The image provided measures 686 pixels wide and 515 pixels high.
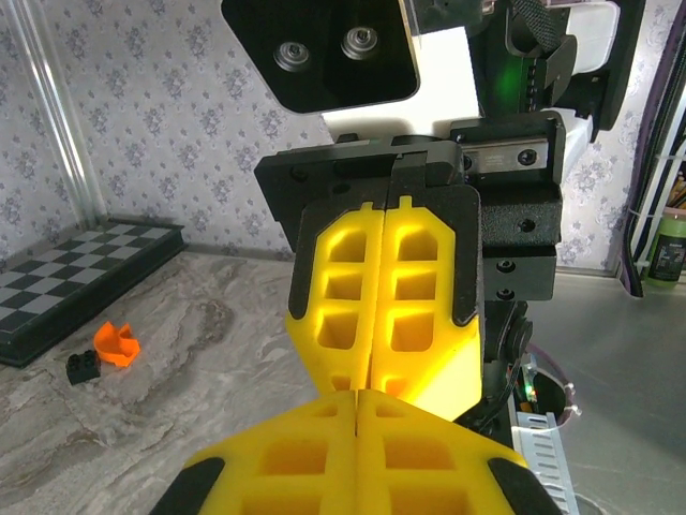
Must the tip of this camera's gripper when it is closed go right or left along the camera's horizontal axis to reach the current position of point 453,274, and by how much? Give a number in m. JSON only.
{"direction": "right", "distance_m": 0.025}

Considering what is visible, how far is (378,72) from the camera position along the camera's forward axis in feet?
0.37

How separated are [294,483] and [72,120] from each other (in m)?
0.94

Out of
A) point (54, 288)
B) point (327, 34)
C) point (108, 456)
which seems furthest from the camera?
point (54, 288)

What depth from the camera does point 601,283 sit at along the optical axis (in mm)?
678

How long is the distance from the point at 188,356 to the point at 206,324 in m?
0.07

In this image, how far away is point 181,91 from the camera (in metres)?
0.73

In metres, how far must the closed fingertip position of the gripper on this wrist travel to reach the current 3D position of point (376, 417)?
0.02

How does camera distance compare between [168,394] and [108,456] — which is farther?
[168,394]

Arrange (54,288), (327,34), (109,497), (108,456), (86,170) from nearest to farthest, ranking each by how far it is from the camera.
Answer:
(327,34), (109,497), (108,456), (54,288), (86,170)

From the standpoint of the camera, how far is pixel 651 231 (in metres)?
0.63

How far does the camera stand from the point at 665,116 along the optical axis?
56.3 centimetres

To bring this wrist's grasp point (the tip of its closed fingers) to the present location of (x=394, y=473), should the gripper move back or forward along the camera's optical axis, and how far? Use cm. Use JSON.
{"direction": "back", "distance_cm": 3.2}

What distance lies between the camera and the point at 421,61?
11.5 cm

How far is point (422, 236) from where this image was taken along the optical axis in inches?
4.54

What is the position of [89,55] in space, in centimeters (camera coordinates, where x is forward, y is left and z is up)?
(73.5, 45.8, 35.9)

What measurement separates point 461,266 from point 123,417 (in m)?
0.48

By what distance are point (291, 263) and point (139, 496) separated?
0.43m

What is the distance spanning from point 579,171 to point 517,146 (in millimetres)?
611

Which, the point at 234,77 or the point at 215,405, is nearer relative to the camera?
the point at 215,405

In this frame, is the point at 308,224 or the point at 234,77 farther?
the point at 234,77

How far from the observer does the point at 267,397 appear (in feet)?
1.57

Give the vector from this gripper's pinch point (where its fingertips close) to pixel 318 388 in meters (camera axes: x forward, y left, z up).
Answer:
(0.012, 0.009, 0.003)

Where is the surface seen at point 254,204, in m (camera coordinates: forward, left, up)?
(0.808, 0.180, 0.103)

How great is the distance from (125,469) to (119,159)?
2.059 ft

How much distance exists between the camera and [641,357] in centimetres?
52.7

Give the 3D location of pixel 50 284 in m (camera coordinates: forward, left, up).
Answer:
(0.620, 0.444, -0.040)
